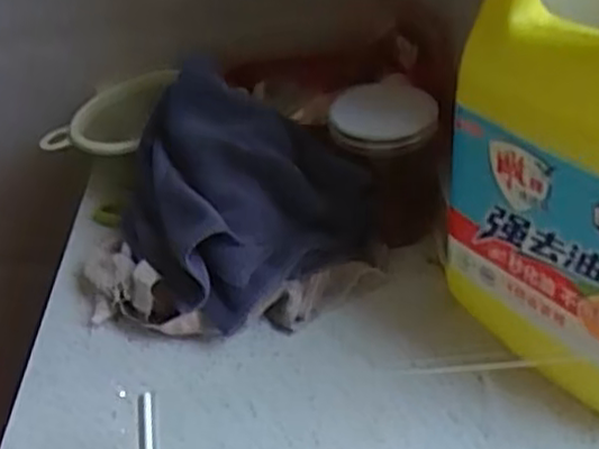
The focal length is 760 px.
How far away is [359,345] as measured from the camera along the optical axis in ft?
1.851

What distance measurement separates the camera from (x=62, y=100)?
2.581ft

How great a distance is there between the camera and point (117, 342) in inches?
22.57

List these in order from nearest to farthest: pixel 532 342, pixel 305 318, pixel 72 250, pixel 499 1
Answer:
pixel 499 1 < pixel 532 342 < pixel 305 318 < pixel 72 250

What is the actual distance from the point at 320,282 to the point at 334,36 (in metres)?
0.277

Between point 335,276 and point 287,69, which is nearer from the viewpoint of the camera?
point 335,276

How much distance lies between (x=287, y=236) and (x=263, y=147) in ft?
0.237

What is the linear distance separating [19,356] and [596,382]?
0.754m

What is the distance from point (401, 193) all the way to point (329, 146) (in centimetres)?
7.1

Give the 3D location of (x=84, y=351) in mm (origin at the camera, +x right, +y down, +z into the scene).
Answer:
(-163, 96, 567)

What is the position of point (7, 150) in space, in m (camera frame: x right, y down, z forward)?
(-0.328, -0.082, 0.825)

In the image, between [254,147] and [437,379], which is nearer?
[437,379]

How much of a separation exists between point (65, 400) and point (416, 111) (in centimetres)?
33.2

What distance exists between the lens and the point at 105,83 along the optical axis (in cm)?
77.1

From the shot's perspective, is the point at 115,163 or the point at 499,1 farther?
the point at 115,163

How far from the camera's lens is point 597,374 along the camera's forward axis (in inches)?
19.13

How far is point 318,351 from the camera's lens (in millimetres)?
561

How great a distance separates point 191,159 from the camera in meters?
0.597

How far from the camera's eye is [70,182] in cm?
84.5

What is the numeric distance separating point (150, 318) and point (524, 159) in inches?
11.63

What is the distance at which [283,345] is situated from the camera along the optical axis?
0.568 metres

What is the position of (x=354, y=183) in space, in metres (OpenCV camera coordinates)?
(0.041, -0.032, 0.589)

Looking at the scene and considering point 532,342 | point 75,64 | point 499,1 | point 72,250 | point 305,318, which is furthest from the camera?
point 75,64
